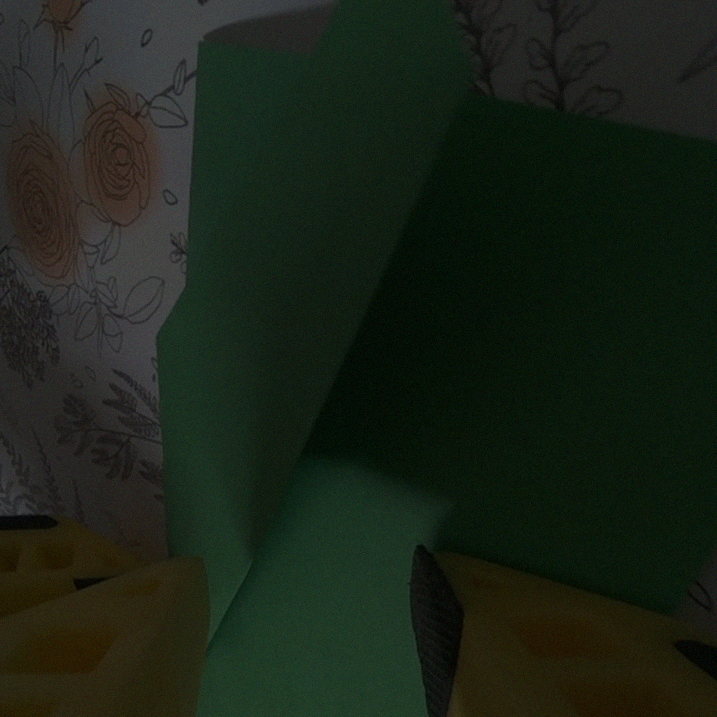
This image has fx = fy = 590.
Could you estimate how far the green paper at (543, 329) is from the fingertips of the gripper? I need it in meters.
0.052 meters
